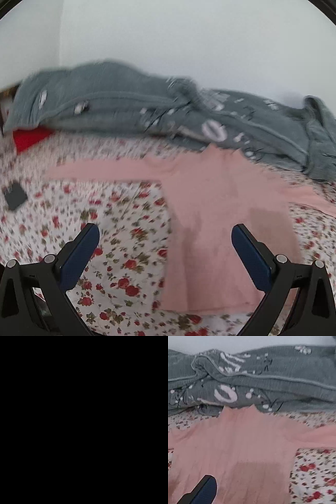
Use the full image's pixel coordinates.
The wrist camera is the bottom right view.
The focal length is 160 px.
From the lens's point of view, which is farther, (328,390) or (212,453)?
(328,390)

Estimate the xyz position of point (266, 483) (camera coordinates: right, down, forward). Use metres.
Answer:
(0.029, 0.143, 0.340)

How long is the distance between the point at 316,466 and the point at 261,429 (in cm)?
23.5

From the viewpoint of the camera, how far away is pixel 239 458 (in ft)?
1.428

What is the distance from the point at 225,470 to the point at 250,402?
0.304 m

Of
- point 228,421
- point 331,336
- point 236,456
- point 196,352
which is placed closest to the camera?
point 236,456

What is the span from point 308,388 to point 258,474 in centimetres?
35.9

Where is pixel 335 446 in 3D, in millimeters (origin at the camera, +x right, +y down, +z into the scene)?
(237, 77, 411)

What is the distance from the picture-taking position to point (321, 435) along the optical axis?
0.465 meters

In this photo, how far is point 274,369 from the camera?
61.1cm

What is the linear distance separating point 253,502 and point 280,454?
0.528 ft

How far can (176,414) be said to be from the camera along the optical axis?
0.732 metres

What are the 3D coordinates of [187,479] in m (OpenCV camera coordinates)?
(-0.181, 0.153, 0.383)

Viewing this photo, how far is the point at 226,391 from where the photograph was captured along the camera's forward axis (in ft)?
2.041

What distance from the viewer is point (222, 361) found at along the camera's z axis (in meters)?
0.732

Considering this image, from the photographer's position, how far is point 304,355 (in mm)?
709

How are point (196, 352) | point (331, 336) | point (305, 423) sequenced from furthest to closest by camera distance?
point (196, 352) > point (331, 336) > point (305, 423)

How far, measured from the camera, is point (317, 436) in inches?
18.32

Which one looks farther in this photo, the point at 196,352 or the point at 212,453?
the point at 196,352

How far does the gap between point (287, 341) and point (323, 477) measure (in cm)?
73.9

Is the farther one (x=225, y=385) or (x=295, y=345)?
(x=295, y=345)

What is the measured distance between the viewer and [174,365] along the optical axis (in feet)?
2.246

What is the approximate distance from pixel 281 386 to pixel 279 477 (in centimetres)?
34.4
